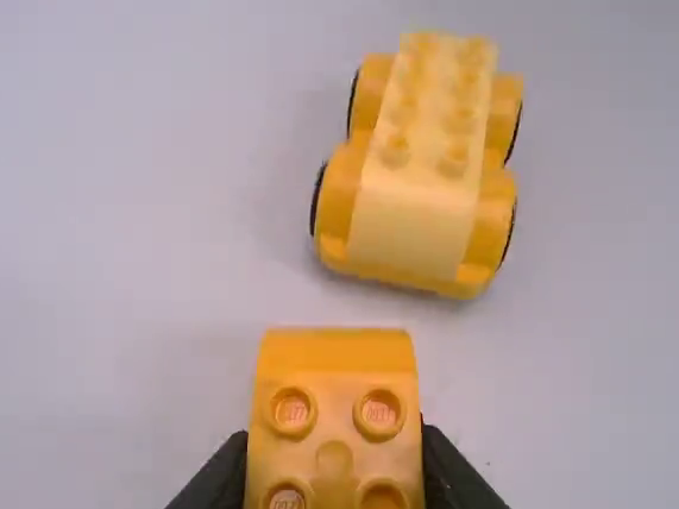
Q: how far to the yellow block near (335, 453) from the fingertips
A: 1.0 cm
